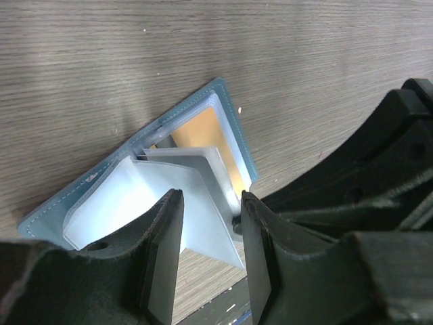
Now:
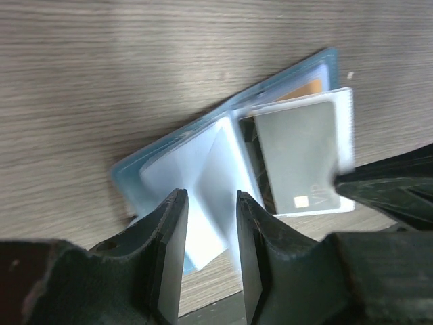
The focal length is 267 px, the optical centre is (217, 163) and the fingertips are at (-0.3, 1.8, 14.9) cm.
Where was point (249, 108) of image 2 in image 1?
[152, 143]
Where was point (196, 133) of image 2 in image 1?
[103, 174]
